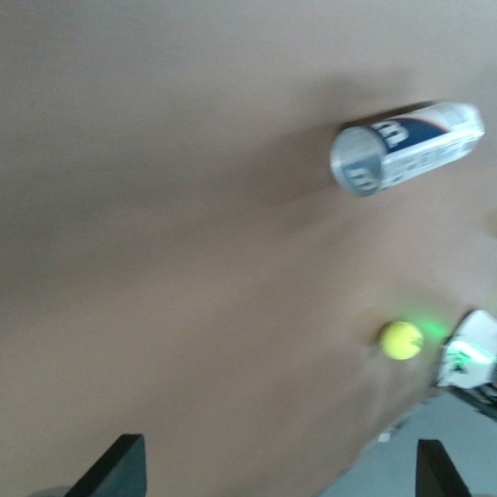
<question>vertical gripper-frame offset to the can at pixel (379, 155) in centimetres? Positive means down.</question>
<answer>-17.6</answer>
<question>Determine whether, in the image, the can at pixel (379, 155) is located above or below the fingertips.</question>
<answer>above</answer>
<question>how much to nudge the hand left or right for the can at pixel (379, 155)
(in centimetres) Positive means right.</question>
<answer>+8.3</answer>
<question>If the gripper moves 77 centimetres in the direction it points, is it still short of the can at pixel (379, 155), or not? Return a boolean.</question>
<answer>false</answer>
